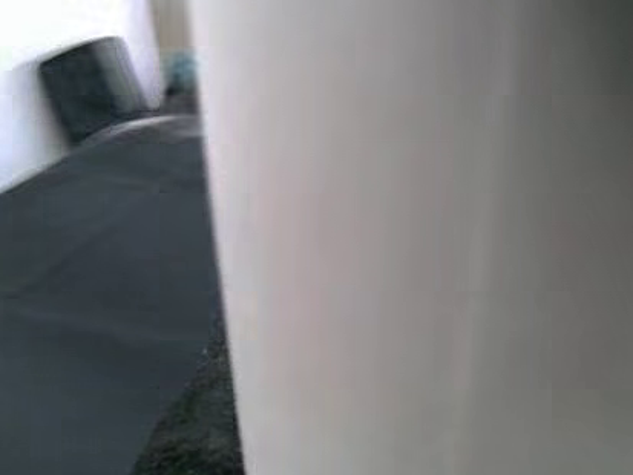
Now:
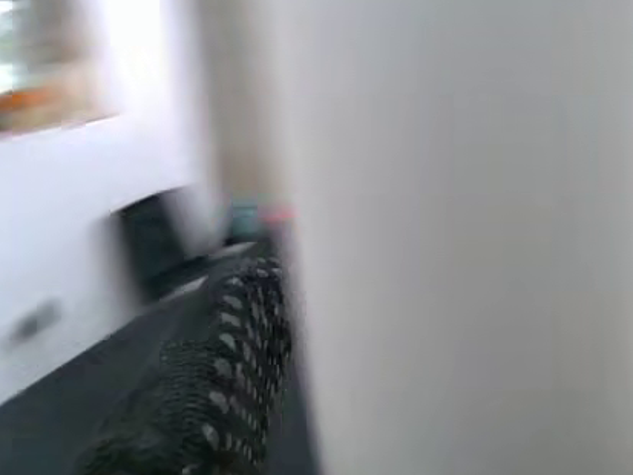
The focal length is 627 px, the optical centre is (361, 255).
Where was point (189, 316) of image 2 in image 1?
on the gripper
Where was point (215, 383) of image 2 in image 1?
on the gripper
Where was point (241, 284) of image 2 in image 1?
on the gripper
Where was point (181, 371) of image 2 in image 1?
on the gripper
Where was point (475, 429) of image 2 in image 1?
out of view
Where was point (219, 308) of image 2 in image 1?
on the gripper
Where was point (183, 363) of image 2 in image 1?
on the gripper
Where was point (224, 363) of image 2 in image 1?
on the gripper
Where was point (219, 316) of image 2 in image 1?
on the gripper
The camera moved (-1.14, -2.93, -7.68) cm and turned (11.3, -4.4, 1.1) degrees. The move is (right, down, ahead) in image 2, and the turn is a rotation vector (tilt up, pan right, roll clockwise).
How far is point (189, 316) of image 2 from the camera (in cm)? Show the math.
Match in image 1: it moves with the camera, so can't triangulate
Depth ≈ 7.1 cm
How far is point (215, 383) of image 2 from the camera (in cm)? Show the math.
Match in image 1: it moves with the camera, so can't triangulate
Depth ≈ 6.3 cm
